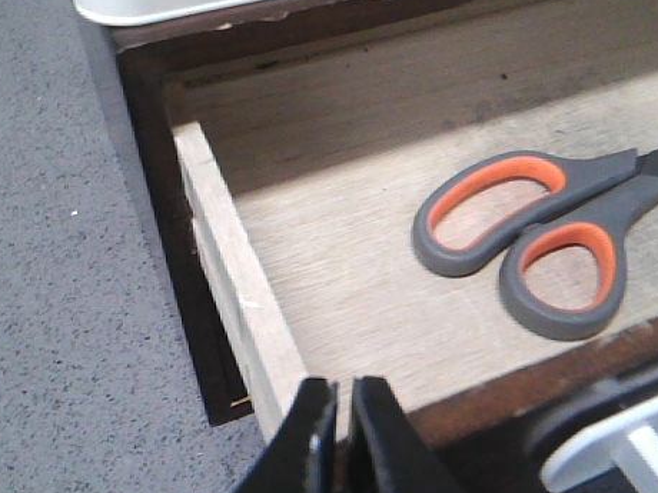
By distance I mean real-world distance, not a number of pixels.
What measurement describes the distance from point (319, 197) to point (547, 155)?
9.1 centimetres

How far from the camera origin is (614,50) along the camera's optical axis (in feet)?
1.110

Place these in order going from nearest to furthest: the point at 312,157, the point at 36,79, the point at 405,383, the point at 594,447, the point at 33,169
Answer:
1. the point at 594,447
2. the point at 405,383
3. the point at 312,157
4. the point at 33,169
5. the point at 36,79

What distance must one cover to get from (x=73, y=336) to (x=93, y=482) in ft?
0.285

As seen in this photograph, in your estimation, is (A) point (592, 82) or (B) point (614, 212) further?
(A) point (592, 82)

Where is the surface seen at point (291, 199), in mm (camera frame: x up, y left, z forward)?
(18, 15, 272)

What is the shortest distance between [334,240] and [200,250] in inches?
1.92

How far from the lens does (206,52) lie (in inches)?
8.13

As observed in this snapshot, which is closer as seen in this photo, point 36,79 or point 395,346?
point 395,346

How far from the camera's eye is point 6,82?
21.70 inches

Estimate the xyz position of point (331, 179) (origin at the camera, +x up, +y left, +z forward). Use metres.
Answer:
(0.027, -0.001, 0.279)

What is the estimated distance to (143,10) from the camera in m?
0.199

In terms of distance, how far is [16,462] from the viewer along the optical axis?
1.119 ft

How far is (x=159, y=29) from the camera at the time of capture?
201 millimetres

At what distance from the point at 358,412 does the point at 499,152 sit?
0.215 m

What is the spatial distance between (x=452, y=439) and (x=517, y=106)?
0.676ft

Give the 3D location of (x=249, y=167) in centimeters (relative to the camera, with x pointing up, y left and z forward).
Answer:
(3.1, 3.1, 27.9)

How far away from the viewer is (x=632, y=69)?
32.9 centimetres

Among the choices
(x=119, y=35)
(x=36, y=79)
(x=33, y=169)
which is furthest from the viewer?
(x=36, y=79)

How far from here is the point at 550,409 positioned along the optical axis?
0.150m

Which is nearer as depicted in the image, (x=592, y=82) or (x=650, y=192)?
(x=650, y=192)

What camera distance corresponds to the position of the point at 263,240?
0.259m

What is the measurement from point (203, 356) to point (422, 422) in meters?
0.177
